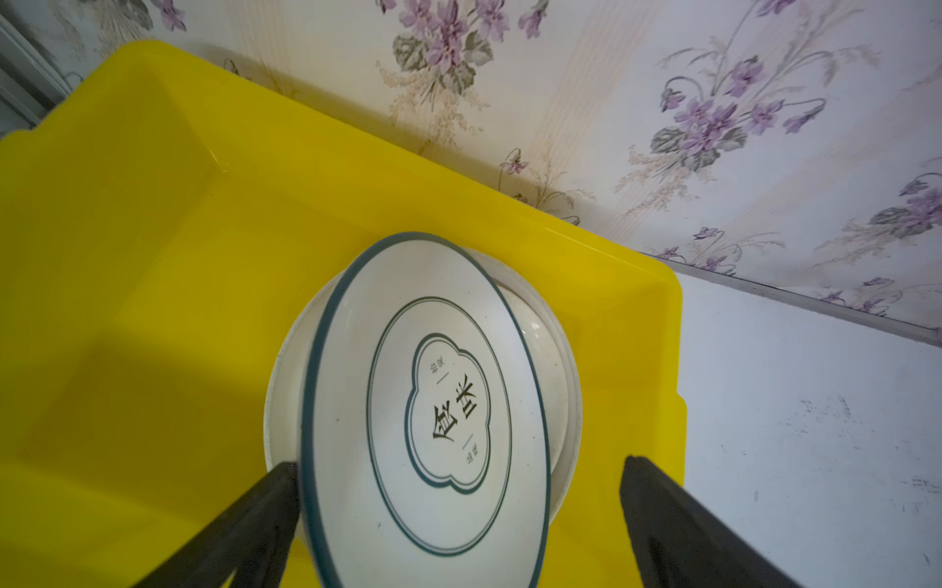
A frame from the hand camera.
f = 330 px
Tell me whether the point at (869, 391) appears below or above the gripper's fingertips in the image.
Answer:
Above.
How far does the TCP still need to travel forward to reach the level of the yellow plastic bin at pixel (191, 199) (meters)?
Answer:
0.198 m.
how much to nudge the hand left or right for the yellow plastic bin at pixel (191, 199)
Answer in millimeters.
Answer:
Left 207 mm.
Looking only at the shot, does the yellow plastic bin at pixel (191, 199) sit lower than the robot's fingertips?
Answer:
No.
